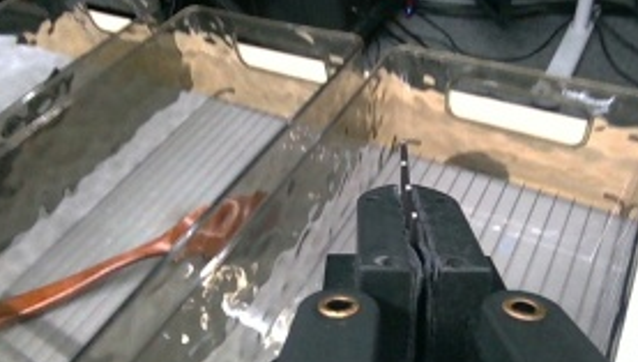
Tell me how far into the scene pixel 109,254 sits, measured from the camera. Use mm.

Around 330 millimeters.

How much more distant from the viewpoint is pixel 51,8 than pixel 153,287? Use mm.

Around 259 millimeters.

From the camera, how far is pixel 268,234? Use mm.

Around 249 millimeters.

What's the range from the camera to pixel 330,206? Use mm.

Around 294 millimeters.

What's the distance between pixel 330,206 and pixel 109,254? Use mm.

Around 149 millimeters.

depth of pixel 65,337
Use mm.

Around 293 millimeters.

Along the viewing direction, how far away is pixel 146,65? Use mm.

Around 366 millimeters.

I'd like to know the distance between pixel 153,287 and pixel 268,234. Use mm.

Around 59 millimeters.

